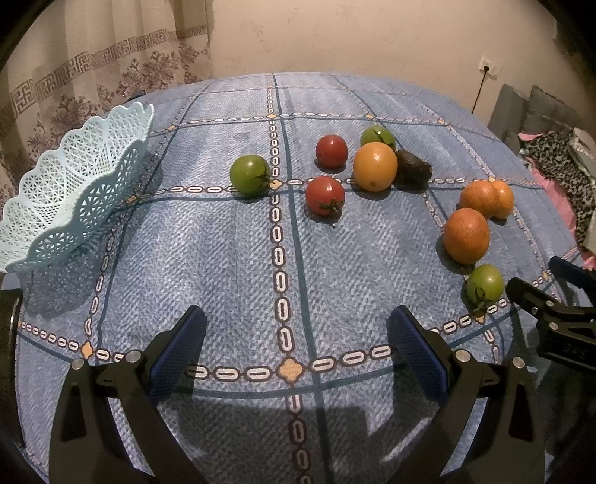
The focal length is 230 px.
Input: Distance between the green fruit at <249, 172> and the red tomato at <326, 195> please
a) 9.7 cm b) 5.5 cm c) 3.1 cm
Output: b
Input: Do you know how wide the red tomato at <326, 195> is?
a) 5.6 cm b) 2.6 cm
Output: b
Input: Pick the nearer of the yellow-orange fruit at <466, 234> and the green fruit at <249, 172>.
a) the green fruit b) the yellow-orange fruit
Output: b
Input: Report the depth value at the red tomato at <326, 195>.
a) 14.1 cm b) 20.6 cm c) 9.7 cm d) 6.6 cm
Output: a
